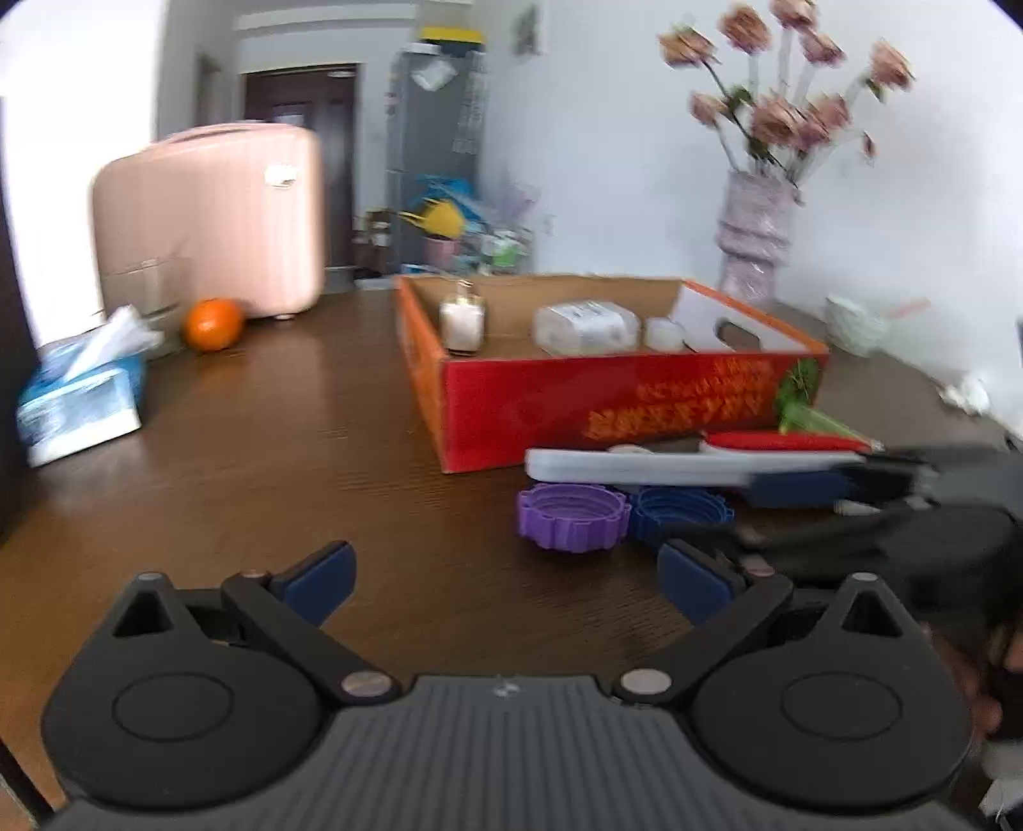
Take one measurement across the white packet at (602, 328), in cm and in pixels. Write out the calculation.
Real size ≈ 10.4 cm
Endpoints: (532, 328), (640, 328)
Size in the image = 640 - 532 = 108 px
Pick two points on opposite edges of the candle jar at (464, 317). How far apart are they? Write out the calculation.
Real size ≈ 4.1 cm
Endpoints: (439, 317), (485, 317)
Size in the image = 485 - 439 = 46 px
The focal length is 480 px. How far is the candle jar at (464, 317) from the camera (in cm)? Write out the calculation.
Depth = focal length × real size / size in the image = 480 × 4.1 / 46 = 42.8 cm
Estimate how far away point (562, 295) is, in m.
0.479
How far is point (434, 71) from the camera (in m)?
2.357
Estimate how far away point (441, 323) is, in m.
0.451
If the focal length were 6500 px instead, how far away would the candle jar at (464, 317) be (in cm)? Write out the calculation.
Depth = focal length × real size / size in the image = 6500 × 4.1 / 46 = 579.3 cm
